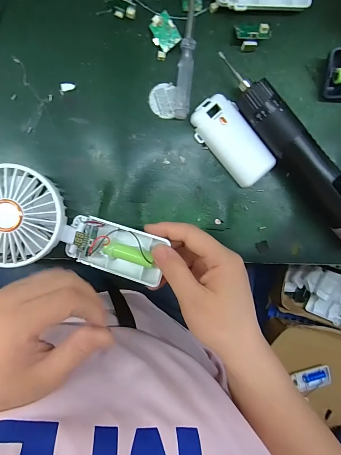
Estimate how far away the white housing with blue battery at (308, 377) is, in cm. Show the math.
Edge pixels: (293, 382), (330, 370)
Actual size ~ 9.0 cm
Size in pixels = sqrt((330 - 293)**2 + (382 - 370)**2) = 39 px
Focal length ~ 280 px
Distance from the camera = focal length * actual size / size in pixels = 280 * 9.0 / 39 = 64.6 cm
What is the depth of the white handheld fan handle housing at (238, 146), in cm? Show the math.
Edge pixels: (200, 103), (263, 176)
Actual size ~ 9.7 cm
Size in pixels = sqrt((263 - 200)**2 + (176 - 103)**2) = 96 px
Distance from the camera = focal length * actual size / size in pixels = 280 * 9.7 / 96 = 28.3 cm
